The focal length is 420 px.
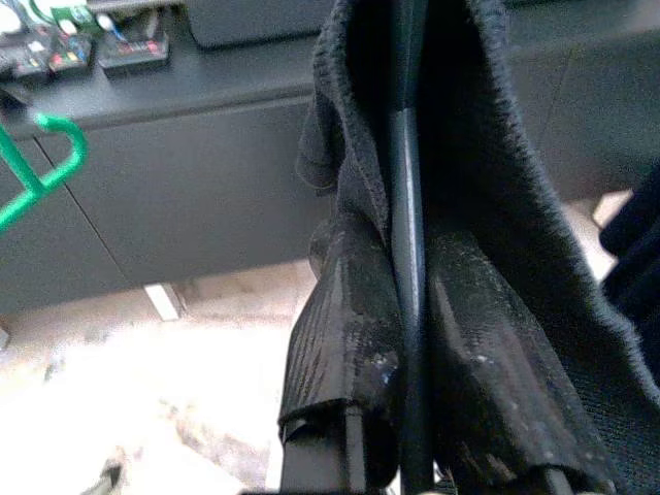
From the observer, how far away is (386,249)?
74 millimetres

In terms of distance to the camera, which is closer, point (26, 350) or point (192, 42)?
point (192, 42)

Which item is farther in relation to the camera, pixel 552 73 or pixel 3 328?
pixel 3 328

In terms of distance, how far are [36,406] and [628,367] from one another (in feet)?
3.48

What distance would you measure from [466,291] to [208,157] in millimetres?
552

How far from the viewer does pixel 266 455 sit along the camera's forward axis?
2.447 feet

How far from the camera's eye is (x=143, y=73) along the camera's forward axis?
22.57 inches

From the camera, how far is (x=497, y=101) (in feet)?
0.21

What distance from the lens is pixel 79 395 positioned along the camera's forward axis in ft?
2.80

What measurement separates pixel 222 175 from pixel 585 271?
1.867 feet

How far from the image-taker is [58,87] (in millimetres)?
566

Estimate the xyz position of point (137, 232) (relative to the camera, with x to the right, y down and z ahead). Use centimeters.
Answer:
(-30.0, -1.6, 64.6)

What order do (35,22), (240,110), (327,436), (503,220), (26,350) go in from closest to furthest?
(327,436)
(503,220)
(240,110)
(35,22)
(26,350)

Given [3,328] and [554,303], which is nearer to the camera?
[554,303]

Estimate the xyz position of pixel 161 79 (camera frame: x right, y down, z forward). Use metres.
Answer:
(-0.227, -0.221, 0.557)

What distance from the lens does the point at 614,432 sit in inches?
3.04

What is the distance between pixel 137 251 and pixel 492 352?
707 millimetres

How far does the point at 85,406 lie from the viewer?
2.743ft

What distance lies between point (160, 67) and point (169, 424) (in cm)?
64.2

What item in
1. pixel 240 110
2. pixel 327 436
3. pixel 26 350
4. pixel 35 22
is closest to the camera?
pixel 327 436

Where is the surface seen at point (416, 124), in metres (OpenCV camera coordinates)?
(0.017, -0.023, 0.081)

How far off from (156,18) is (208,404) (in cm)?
69.9

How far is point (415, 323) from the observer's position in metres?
0.07
